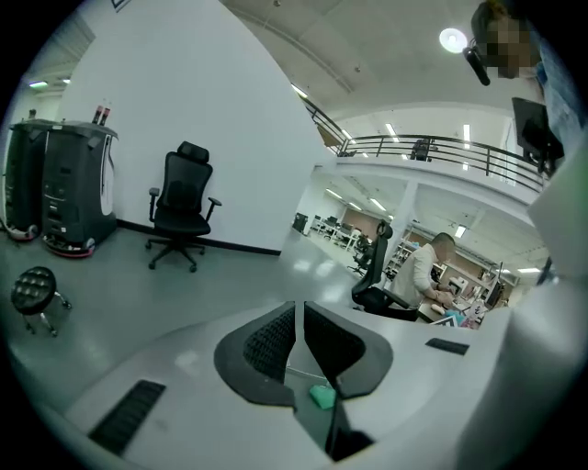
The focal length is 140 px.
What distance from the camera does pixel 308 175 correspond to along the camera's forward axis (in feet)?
6.477

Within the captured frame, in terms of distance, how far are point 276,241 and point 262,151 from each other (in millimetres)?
1319

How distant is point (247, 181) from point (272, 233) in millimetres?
842

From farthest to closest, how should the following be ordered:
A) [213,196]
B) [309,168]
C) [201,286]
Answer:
[309,168]
[213,196]
[201,286]

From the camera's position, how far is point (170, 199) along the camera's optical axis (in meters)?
1.075

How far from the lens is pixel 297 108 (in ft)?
4.706

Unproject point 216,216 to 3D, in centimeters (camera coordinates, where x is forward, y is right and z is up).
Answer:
(158.4, -98.5, 24.8)

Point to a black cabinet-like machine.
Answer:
[69,183]

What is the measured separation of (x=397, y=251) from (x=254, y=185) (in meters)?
2.994

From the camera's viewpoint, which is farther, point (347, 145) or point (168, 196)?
point (347, 145)

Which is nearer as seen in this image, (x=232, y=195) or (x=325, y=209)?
(x=232, y=195)

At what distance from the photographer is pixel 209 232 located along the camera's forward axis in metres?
1.176

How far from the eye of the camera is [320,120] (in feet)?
10.329

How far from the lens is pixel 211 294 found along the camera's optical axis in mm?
1005

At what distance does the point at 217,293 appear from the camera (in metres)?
1.047

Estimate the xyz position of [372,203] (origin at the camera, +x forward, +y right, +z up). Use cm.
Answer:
(460.8, 278.9, 119.4)

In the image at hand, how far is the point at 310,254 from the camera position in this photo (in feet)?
10.032

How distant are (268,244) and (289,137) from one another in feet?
5.134

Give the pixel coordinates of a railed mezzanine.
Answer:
[432,148]
